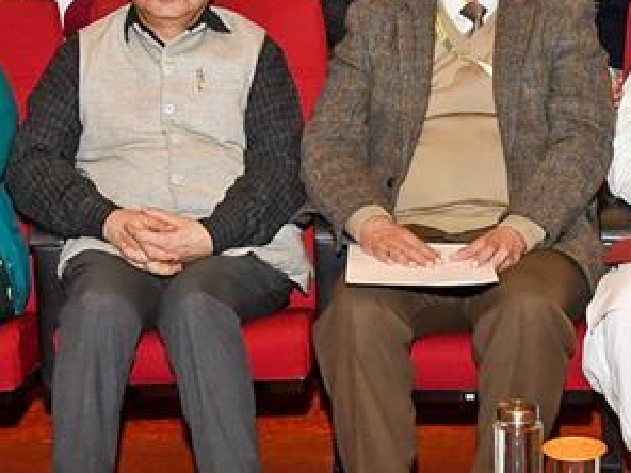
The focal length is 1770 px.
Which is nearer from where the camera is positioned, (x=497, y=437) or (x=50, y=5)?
(x=497, y=437)

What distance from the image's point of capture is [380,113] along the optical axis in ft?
10.3

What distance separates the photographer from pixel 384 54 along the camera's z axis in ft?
10.3

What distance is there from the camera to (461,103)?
124 inches

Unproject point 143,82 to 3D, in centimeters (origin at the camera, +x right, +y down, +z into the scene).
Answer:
(-30, -27, 318)

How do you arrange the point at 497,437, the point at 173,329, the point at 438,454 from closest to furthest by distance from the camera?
the point at 497,437, the point at 173,329, the point at 438,454

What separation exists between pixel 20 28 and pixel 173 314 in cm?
85

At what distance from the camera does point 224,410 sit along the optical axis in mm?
2860

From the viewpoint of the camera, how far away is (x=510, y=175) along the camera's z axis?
10.2ft

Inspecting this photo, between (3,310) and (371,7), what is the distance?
833 mm

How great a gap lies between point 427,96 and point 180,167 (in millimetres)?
454

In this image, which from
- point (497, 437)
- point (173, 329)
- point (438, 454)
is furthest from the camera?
point (438, 454)

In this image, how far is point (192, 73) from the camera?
3.17 meters

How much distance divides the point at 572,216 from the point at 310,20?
28.2 inches

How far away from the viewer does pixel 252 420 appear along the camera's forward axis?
2.88 m

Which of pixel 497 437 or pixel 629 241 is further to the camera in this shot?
pixel 629 241

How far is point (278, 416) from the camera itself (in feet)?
11.7

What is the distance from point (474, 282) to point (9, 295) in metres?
0.84

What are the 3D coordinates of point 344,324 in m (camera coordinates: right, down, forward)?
(0.05, 0.14, 2.86)

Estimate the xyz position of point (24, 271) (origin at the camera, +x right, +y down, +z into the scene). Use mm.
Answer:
(-513, 61, 3215)

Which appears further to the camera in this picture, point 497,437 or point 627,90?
point 627,90

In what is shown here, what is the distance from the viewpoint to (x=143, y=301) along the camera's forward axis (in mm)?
2955

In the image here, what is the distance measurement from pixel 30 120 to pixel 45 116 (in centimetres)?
3
